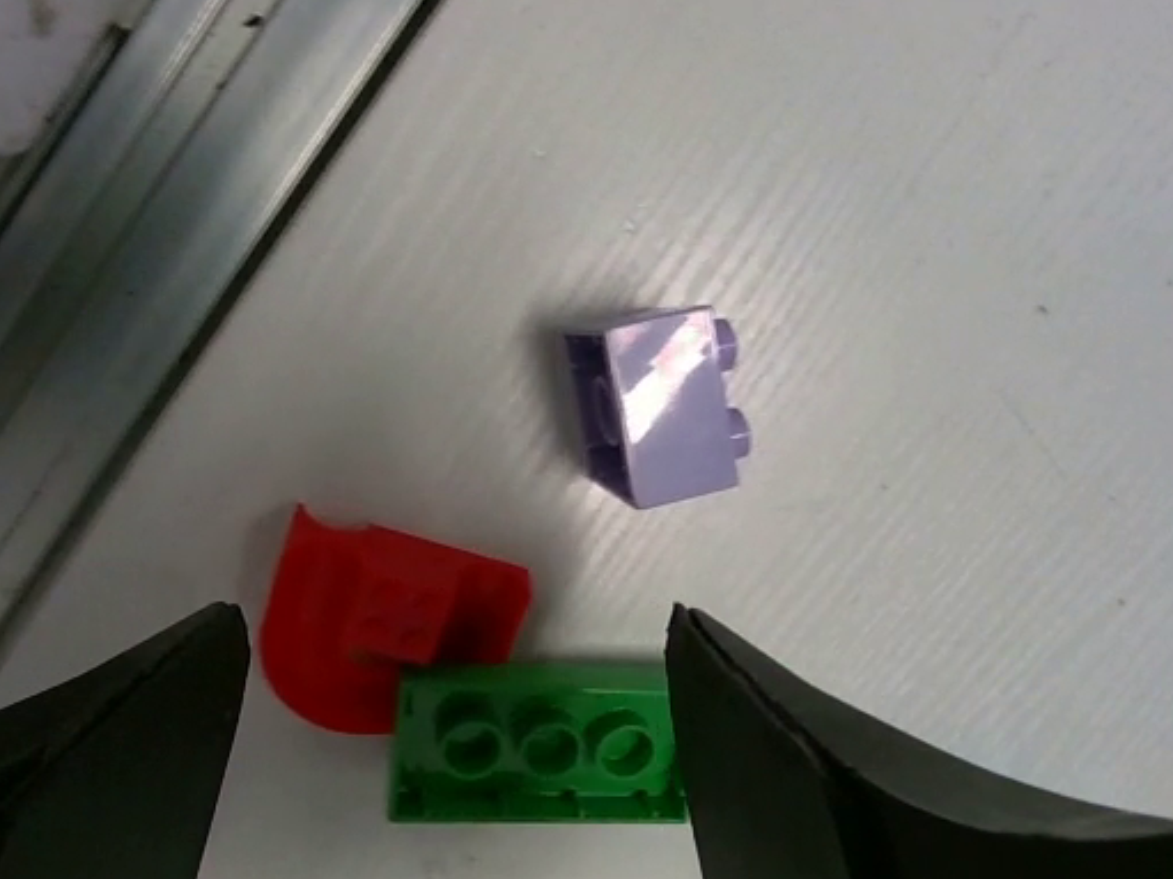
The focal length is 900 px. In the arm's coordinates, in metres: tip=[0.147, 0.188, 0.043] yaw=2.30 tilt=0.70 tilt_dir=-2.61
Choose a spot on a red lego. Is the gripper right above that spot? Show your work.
Red lego: pixel (366, 602)
Going straight down, the gripper lands at: (441, 592)
Error right in the picture ≈ -0.015 m
Error up in the picture ≈ -0.002 m
Picture right, in the arm's axes = (cos(yaw), sin(yaw)) = (cos(2.30), sin(2.30)) = (-0.666, 0.746)
Picture up, in the arm's axes = (-sin(yaw), cos(yaw)) = (-0.746, -0.666)
Move = error right × picture right + error up × picture up = -0.015 × (-0.666, 0.746) + (-0.002) × (-0.746, -0.666) = (0.011, -0.010) m
New position = tip + move = (0.147, 0.188) + (0.011, -0.010) = (0.158, 0.178) m
Length of the move = √(0.011² + (-0.010)²) = 0.015 m
Lined up (within 0.02 m)? 0.015 < 0.02, so yes
